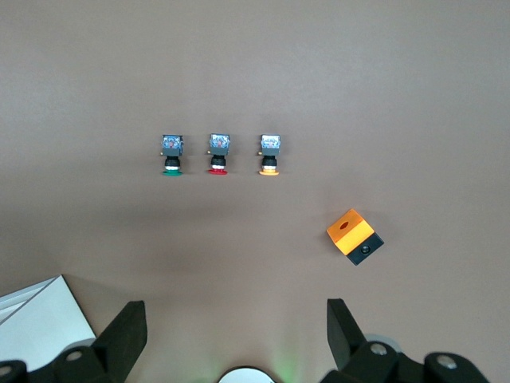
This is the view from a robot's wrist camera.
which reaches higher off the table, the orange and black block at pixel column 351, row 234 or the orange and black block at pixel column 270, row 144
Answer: It's the orange and black block at pixel column 351, row 234.
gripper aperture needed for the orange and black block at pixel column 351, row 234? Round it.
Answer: Probably around 7 cm.
